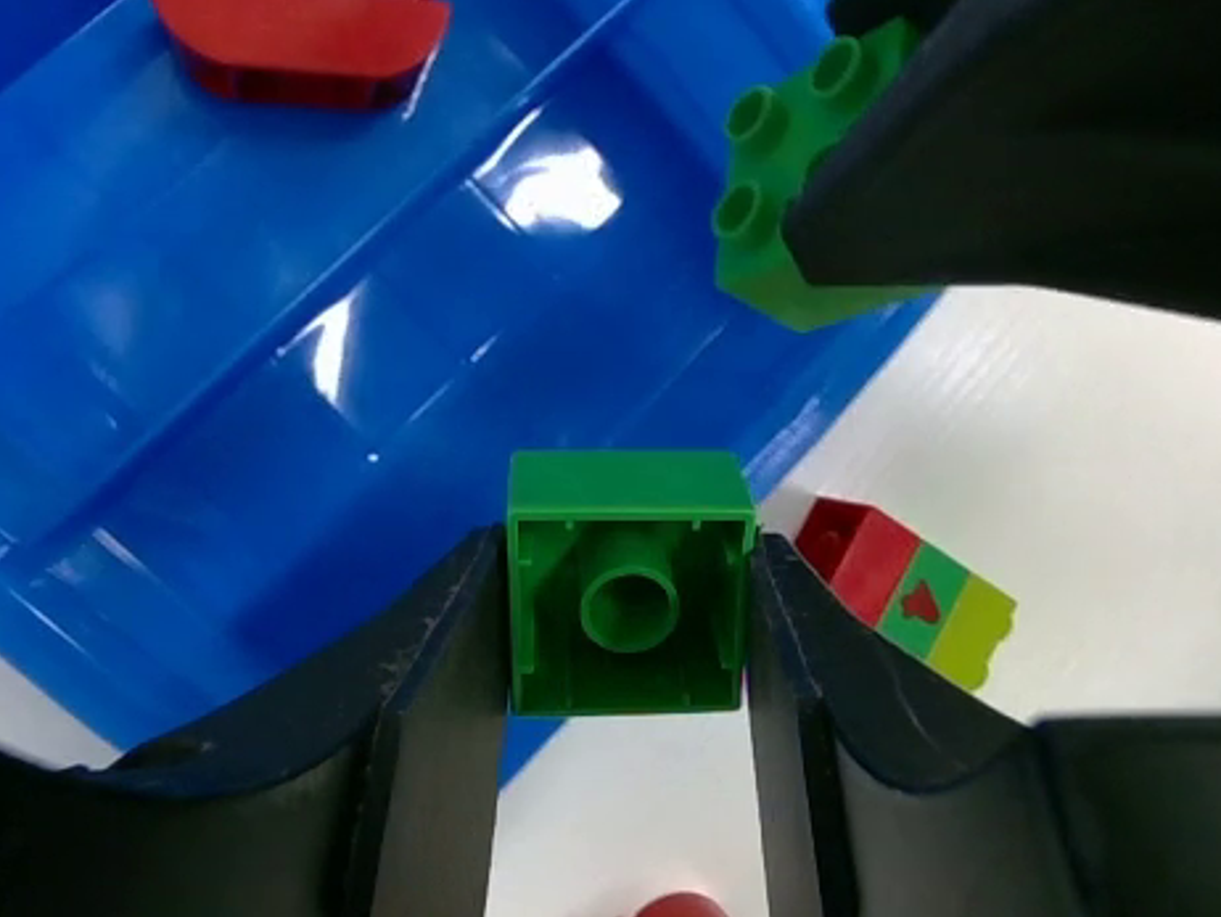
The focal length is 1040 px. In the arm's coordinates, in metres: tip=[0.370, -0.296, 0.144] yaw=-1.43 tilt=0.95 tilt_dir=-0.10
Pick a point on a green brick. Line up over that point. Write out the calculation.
Green brick: at (627, 619)
Spot straight below the gripper: (628, 550)
Offset right in the picture ≈ -0.002 m
Offset up in the picture ≈ -0.009 m
Picture right, in the arm's axes = (cos(yaw), sin(yaw)) = (cos(-1.43), sin(-1.43)) = (0.140, -0.990)
Picture up, in the arm's axes = (-sin(yaw), cos(yaw)) = (0.990, 0.140)
Move = offset right * picture right + offset up * picture up = -0.002 * (0.140, -0.990) + (-0.009) * (0.990, 0.140) = (-0.009, 0.001) m
Goal = tip + move = (0.370, -0.296) + (-0.009, 0.001) = (0.361, -0.295) m
Length of the move = sqrt((-0.009)^2 + 0.001^2) = 0.009 m
Already lined up (within 0.02 m)? 0.009 < 0.02, so yes
